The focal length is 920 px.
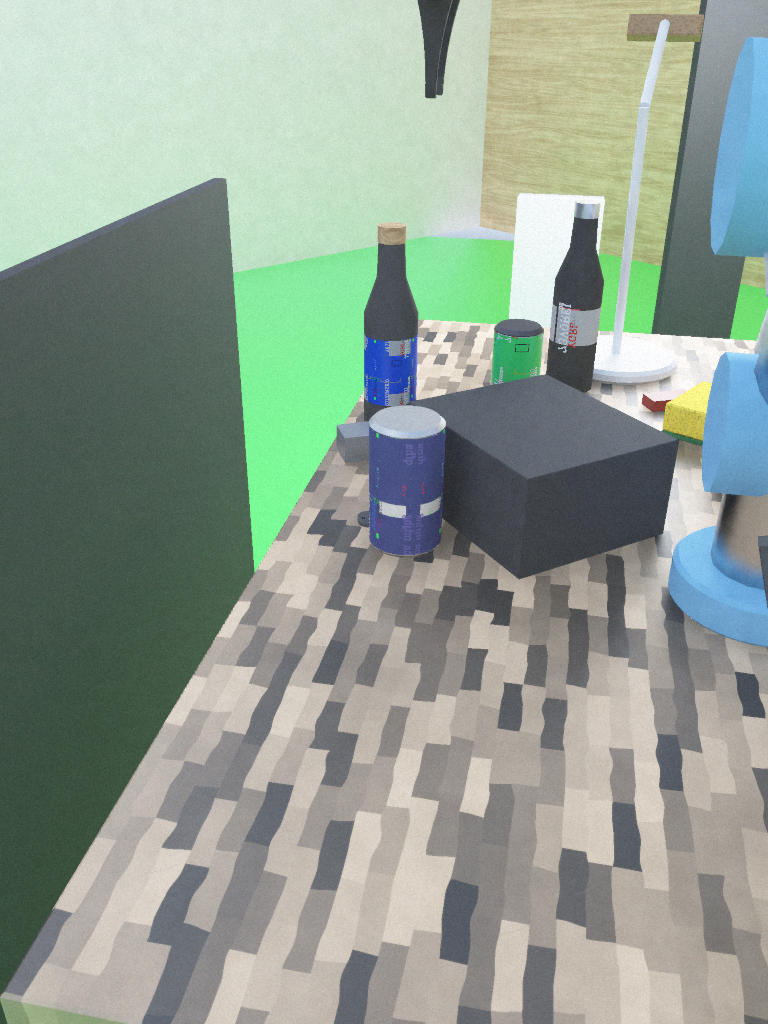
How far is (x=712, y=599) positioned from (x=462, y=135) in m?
5.081

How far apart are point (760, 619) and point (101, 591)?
78.1cm

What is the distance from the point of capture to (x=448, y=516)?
2.863ft

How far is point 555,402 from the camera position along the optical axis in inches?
35.07

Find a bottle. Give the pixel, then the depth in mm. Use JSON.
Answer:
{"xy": [577, 303], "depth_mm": 1122}

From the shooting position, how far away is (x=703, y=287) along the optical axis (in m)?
2.337

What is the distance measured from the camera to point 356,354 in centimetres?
352.1

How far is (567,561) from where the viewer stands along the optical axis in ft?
2.660

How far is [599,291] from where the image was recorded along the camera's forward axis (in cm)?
112.3

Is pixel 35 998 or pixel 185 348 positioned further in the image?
pixel 185 348

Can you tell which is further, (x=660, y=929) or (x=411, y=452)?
(x=411, y=452)

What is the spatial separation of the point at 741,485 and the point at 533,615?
0.616 ft

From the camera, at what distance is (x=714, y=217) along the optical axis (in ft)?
1.712

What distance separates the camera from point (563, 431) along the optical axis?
2.721 feet

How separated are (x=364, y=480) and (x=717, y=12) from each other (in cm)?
172.2

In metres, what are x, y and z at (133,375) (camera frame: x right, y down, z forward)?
(-0.320, -0.174, 1.177)

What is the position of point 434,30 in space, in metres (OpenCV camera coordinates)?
(0.056, -0.533, 1.019)

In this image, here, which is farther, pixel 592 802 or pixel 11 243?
pixel 11 243
